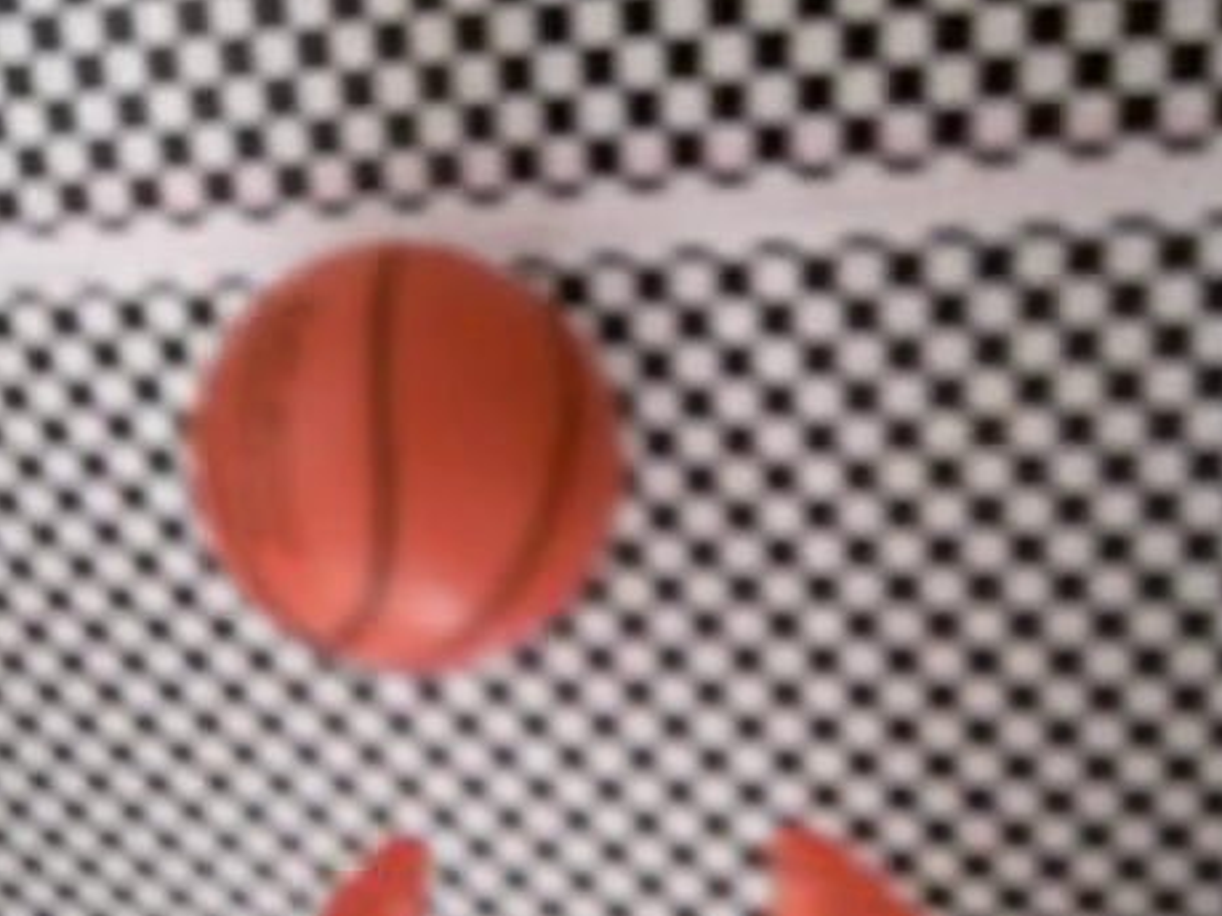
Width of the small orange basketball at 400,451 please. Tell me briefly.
It's about 5.4 cm across.

